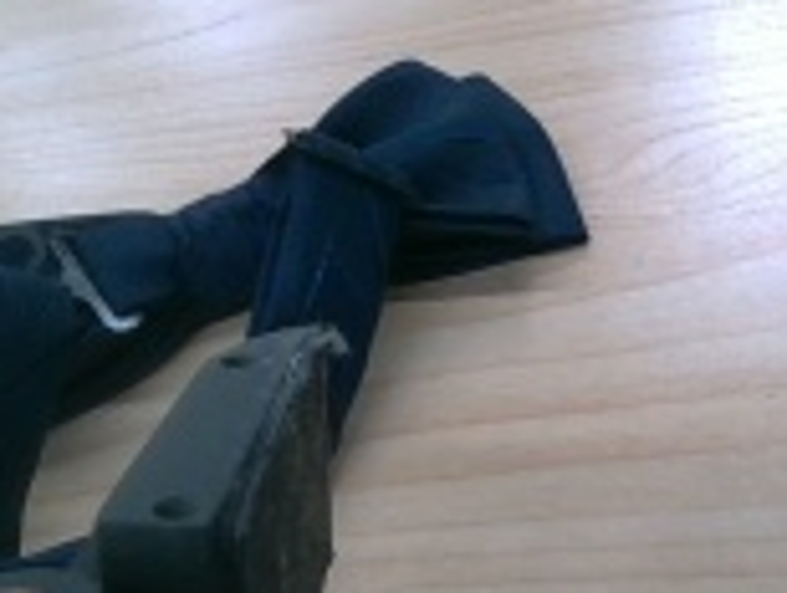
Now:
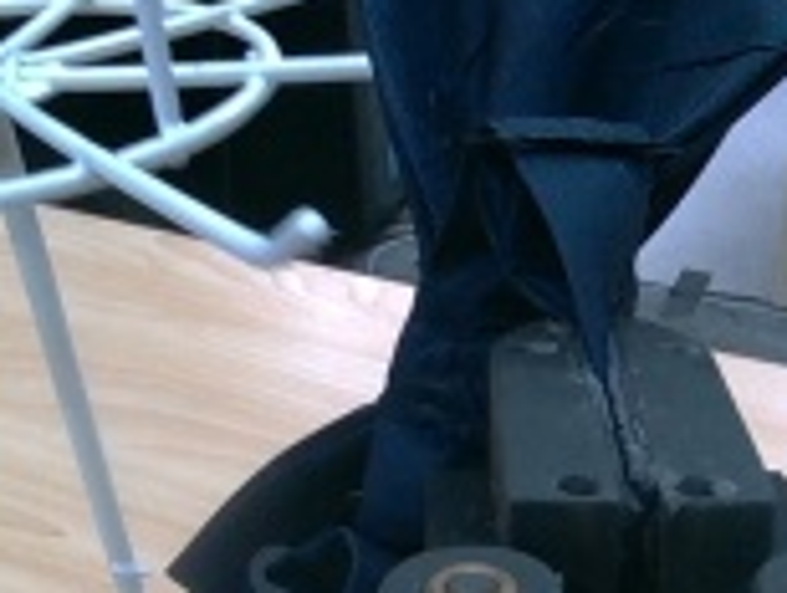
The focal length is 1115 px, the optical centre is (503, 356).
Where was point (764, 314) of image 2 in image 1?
hidden
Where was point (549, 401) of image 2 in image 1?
on the gripper
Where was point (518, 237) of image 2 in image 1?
moved
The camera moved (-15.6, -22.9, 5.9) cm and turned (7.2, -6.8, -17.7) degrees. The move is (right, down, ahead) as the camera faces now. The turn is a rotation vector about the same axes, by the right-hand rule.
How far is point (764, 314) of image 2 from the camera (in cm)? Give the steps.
Match in image 1: hidden, so can't triangulate
Estimated depth ≈ 163.1 cm
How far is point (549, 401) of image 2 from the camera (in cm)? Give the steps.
Match in image 1: it moves with the camera, so can't triangulate
Estimated depth ≈ 9.2 cm
